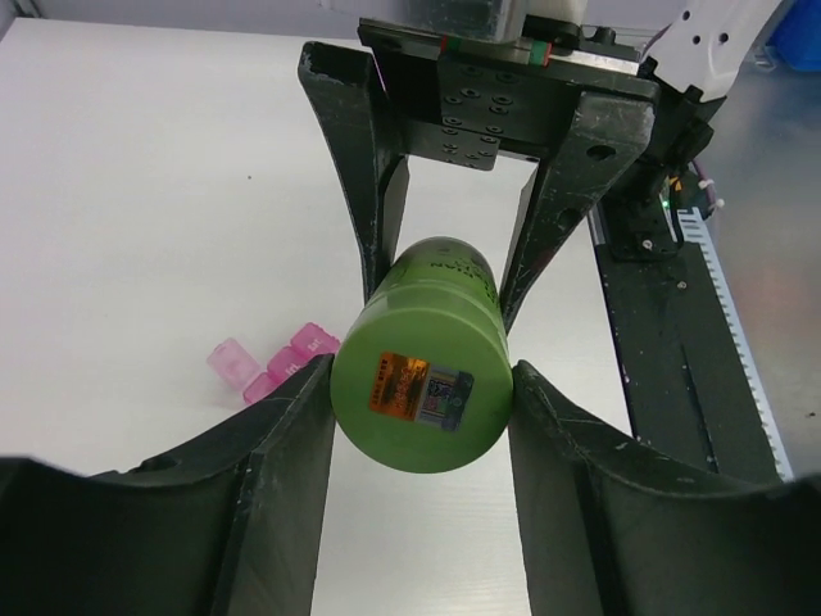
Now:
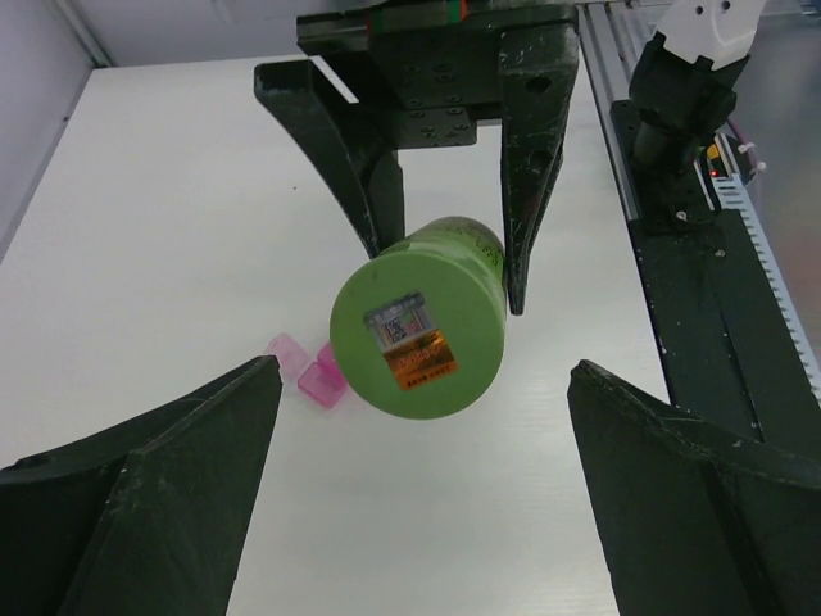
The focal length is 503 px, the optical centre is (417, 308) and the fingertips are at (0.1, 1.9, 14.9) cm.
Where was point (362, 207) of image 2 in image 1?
[372, 213]
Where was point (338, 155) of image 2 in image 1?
[365, 157]
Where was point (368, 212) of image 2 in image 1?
[376, 219]
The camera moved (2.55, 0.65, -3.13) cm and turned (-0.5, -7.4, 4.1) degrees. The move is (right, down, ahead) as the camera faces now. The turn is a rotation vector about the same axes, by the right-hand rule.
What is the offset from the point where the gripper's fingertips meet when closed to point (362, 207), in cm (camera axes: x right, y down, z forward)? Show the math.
Match in image 1: (372, 213)
Lens distortion: small
Corrected for the turn = (372, 213) rotated by (0.5, 7.4, -4.1) degrees = (430, 210)
Disparity in x = 430 - 362 = 68 px
Pixels from centre = 430 - 417 = 13 px
Depth = (focal length * move right - pixels from centre * move ahead) / disparity = (503 * 2.55 - 13 * (-3.13)) / 68 = (1282.65 - (-40.69)) / 68 = 1323.34 / 68 = 19.5 cm
Right of the camera = (x - centre x) * depth / focal length = (362 - 417) * 19.5 / 503 = -2.1 cm
Down from the camera = (y - centre y) * depth / focal length = (207 - 308) * 19.5 / 503 = -3.9 cm
From the fingertips = (right, down, depth) - fingertips = (-2.1, -3.9, 19.5) - (0.1, 1.9, 14.9) = (-2.2, -5.8, 4.6) cm
Is that point where the fingertips would close? no
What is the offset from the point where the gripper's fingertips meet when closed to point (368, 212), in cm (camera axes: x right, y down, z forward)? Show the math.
Match in image 1: (376, 219)
Lens distortion: small
Corrected for the turn = (376, 219) rotated by (0.5, 7.4, -4.1) degrees = (435, 216)
Disparity in x = 435 - 368 = 67 px
Pixels from centre = 435 - 417 = 18 px
Depth = (focal length * move right - pixels from centre * move ahead) / disparity = (503 * 2.55 - 18 * (-3.13)) / 67 = (1282.65 - (-56.34)) / 67 = 1338.99 / 67 = 20.0 cm
Right of the camera = (x - centre x) * depth / focal length = (368 - 417) * 20.0 / 503 = -1.9 cm
Down from the camera = (y - centre y) * depth / focal length = (212 - 308) * 20.0 / 503 = -3.8 cm
From the fingertips = (right, down, depth) - fingertips = (-1.9, -3.8, 20.0) - (0.1, 1.9, 14.9) = (-2.0, -5.7, 5.1) cm
Is that point where the fingertips would close? no
